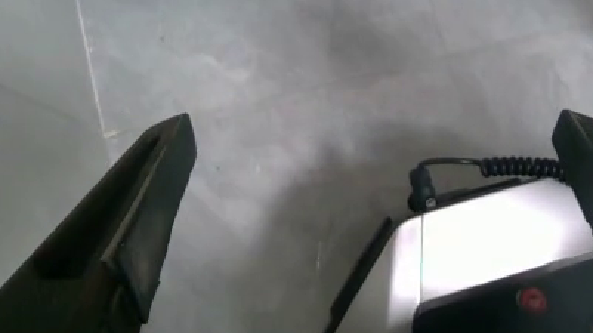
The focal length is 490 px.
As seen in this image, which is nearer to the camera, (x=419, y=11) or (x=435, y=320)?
(x=435, y=320)

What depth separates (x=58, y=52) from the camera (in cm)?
69.4

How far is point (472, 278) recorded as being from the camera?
0.475 metres

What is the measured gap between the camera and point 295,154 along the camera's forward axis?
76.7cm

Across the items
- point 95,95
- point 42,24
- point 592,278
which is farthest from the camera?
point 95,95

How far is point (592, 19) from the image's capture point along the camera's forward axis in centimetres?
78.3

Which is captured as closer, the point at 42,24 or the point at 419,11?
the point at 42,24

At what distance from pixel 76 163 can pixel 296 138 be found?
31.3 centimetres

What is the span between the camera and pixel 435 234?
466mm

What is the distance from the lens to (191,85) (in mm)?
778

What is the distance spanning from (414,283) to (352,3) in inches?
19.77

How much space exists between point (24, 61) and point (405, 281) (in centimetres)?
51.7

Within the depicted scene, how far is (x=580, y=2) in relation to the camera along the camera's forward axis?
787 millimetres

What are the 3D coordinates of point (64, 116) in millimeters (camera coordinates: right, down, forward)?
(-308, -68, 670)

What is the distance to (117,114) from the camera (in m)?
0.773

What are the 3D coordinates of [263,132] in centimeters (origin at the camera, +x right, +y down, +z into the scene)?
(-5.0, -5.5, 77.2)

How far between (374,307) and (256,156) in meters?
0.362

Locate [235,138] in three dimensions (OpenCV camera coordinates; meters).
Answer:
(-0.094, -0.045, 0.772)

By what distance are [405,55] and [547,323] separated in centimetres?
47.0

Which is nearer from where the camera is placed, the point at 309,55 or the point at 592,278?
the point at 592,278

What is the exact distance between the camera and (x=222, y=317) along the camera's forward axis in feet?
2.460

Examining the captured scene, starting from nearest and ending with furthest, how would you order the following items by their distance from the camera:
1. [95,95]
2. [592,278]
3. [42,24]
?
[592,278] → [42,24] → [95,95]

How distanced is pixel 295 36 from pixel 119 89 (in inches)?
11.39
